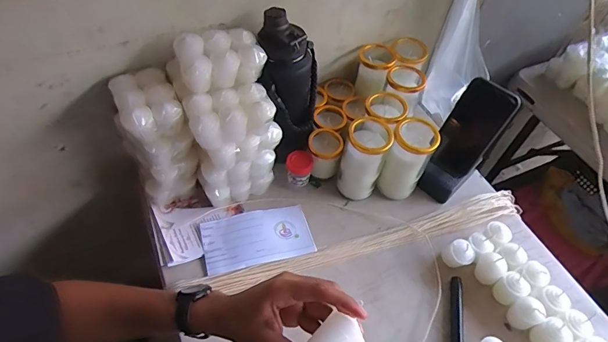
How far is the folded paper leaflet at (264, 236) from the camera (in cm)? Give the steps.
Edge pixels: (203, 249), (308, 224)
True span ≈ 17.2 cm
Span in the image = sqrt((308 - 203)^2 + (249 - 224)^2) = 108 px
Focal length ≈ 390 px
Distance from the camera = focal length * true span / span in the image = 390 * 17.2 / 108 = 62.1 cm
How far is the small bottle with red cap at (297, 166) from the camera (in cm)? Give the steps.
Edge pixels: (299, 150), (299, 187)
True span ≈ 6.3 cm
Span in the image = 187 - 150 = 37 px
Distance from the camera = focal length * true span / span in the image = 390 * 6.3 / 37 = 66.4 cm
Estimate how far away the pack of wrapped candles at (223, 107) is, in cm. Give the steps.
Edge pixels: (208, 30), (256, 195)
True span ≈ 26.6 cm
Span in the image = sqrt((256 - 208)^2 + (195 - 30)^2) = 172 px
Distance from the camera = focal length * true span / span in the image = 390 * 26.6 / 172 = 60.3 cm
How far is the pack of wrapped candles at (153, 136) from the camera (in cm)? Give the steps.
Edge pixels: (135, 73), (180, 199)
True span ≈ 20.6 cm
Span in the image = sqrt((180 - 135)^2 + (199 - 73)^2) = 134 px
Distance from the camera = focal length * true span / span in the image = 390 * 20.6 / 134 = 60.0 cm
